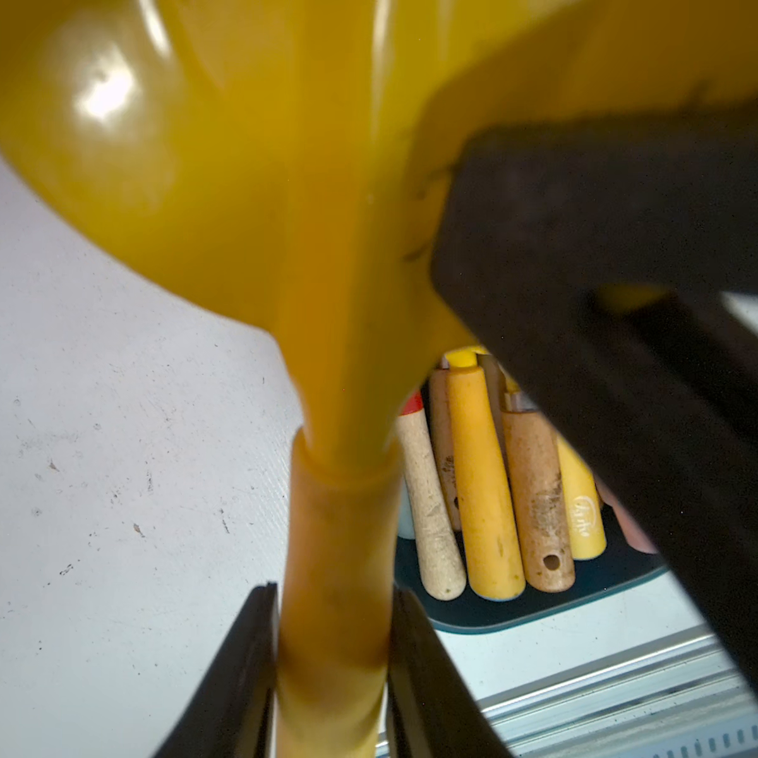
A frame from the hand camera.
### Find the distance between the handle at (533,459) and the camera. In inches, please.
Depth: 7.4 inches.

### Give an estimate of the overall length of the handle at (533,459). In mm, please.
Estimated 78 millimeters.

